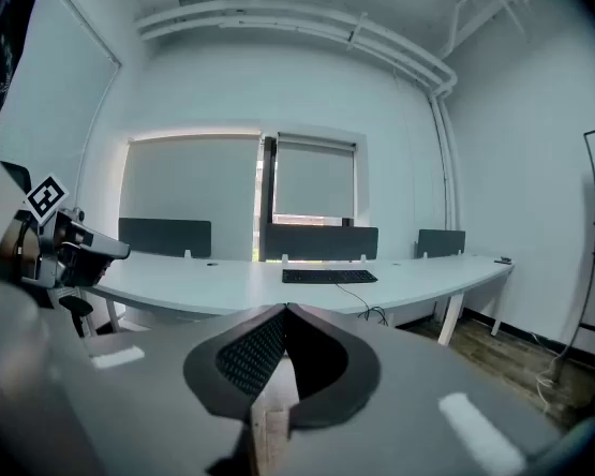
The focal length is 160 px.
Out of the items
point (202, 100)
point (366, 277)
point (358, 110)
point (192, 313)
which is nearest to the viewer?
point (192, 313)

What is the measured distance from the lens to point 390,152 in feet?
3.84

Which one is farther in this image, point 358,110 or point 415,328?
point 415,328

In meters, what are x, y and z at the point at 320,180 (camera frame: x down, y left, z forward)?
(-0.472, -0.187, 1.272)

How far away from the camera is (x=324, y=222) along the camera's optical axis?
4.600 feet

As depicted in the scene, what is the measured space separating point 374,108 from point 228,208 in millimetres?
1532

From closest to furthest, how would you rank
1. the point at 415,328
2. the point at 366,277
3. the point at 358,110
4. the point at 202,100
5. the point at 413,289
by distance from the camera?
the point at 413,289
the point at 366,277
the point at 202,100
the point at 358,110
the point at 415,328

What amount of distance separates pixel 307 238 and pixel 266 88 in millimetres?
1209

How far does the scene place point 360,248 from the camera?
107.7 cm

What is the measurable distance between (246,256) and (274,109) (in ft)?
3.66

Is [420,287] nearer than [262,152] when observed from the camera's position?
Yes

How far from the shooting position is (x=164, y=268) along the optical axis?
66.6 centimetres

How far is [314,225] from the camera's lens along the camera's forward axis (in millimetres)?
1015

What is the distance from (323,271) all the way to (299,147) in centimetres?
102.2

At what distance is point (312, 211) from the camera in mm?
1282

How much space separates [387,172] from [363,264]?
0.79 meters

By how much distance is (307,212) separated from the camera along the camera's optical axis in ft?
4.18

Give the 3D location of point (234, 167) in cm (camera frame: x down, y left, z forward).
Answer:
(-51.9, 47.2, 108.4)

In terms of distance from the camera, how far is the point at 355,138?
3.884 ft

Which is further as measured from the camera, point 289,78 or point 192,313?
point 289,78

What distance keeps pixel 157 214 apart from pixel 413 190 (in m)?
2.16

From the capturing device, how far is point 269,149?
3.989 ft

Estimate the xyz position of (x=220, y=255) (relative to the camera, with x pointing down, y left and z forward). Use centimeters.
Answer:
(13.5, 56.2, 111.0)
